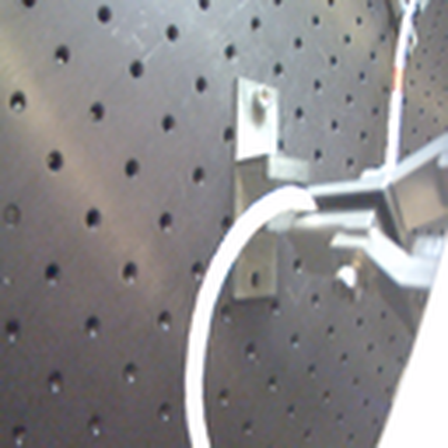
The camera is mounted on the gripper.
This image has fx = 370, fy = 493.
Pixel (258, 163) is 2cm above the tabletop.
